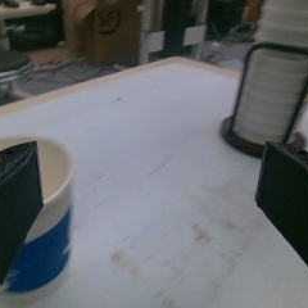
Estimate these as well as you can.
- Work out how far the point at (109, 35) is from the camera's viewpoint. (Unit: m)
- 2.502 meters
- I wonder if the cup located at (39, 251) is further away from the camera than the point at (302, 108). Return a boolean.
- false
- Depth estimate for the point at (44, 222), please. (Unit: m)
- 0.137 meters
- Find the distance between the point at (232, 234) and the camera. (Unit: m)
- 0.251 meters
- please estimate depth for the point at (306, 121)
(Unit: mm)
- 456 millimeters
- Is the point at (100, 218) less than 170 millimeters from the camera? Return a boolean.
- false
